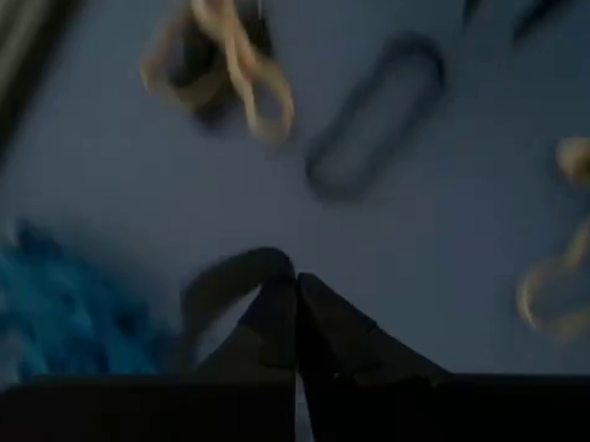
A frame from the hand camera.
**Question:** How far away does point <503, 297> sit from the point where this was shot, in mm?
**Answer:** 317 mm

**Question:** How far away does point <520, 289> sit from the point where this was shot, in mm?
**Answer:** 316 mm

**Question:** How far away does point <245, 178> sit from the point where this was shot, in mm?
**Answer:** 341 mm

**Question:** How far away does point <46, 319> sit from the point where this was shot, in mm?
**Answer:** 289 mm

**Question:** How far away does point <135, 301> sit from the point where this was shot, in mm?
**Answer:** 308 mm

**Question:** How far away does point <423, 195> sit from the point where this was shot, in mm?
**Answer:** 329 mm

